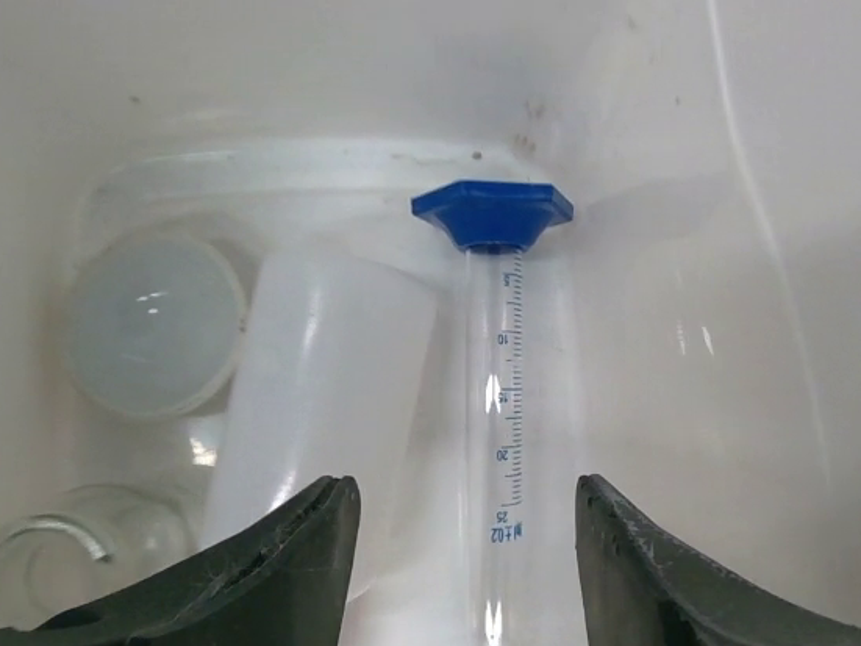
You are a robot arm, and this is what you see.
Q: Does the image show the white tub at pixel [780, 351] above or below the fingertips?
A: The white tub at pixel [780, 351] appears above the fingertips in the image.
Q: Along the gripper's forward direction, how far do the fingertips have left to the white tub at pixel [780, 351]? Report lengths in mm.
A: The white tub at pixel [780, 351] is 13 millimeters ahead.
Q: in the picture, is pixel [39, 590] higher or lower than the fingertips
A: In the picture, pixel [39, 590] appears lower than the fingertips.
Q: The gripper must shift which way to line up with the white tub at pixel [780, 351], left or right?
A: It's right for the white tub at pixel [780, 351].
